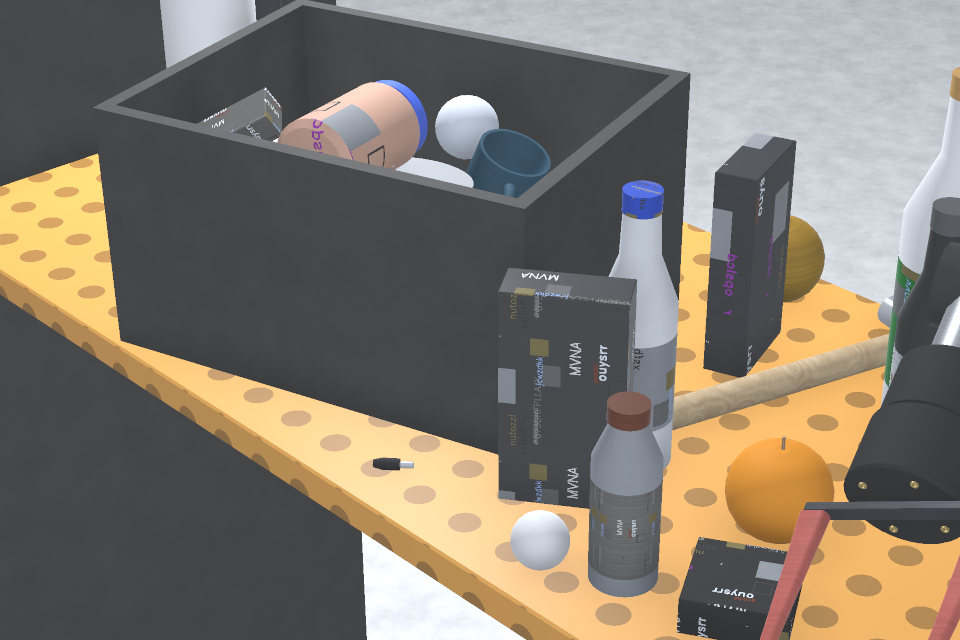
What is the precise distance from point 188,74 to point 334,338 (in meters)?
0.283

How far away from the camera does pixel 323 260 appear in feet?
4.739

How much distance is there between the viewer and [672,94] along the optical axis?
60.16 inches

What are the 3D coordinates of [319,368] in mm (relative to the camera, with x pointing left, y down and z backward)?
(131, 40, -1499)

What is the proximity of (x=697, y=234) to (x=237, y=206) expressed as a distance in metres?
0.511

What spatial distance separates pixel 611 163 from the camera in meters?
1.448

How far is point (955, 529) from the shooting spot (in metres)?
1.047

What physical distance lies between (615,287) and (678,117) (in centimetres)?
29.6

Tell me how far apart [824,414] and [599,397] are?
25.5 cm

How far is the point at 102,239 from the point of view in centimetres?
177.7

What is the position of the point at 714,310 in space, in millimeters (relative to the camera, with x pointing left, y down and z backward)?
(-195, -8, -1523)

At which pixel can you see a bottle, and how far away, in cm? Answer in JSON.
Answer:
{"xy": [625, 500], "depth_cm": 124.4}

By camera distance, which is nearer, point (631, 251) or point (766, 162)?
point (631, 251)

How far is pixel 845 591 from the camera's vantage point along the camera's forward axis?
1.288 m

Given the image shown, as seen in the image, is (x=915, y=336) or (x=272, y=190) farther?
(x=272, y=190)

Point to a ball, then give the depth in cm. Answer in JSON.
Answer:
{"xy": [540, 540], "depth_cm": 128.6}

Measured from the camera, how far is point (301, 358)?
150.4 cm

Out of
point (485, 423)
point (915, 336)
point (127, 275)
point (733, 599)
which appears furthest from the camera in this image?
point (127, 275)

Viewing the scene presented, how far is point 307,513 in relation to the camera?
2390 mm
